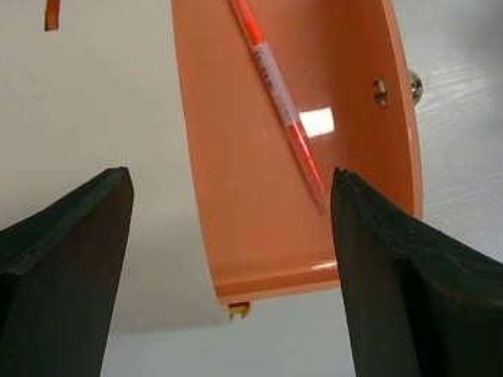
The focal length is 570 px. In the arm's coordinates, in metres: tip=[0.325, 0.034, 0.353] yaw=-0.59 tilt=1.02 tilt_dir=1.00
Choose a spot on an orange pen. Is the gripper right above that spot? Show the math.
Orange pen: at (266, 62)
Where the gripper would land: (247, 189)
Error right in the image ≈ 0.011 m
Error up in the image ≈ 0.068 m
Image right, in the arm's axes = (cos(yaw), sin(yaw)) = (cos(-0.59), sin(-0.59)) = (0.831, -0.556)
Image up, in the arm's axes = (-sin(yaw), cos(yaw)) = (0.556, 0.831)
Move = error right × image right + error up × image up = 0.011 × (0.831, -0.556) + 0.068 × (0.556, 0.831) = (0.047, 0.050) m
Goal = tip + move = (0.325, 0.034) + (0.047, 0.050) = (0.372, 0.084) m
Length of the move = √(0.047² + 0.050²) = 0.069 m
Lined up (within 0.02 m)? 0.069 ≥ 0.02, so no
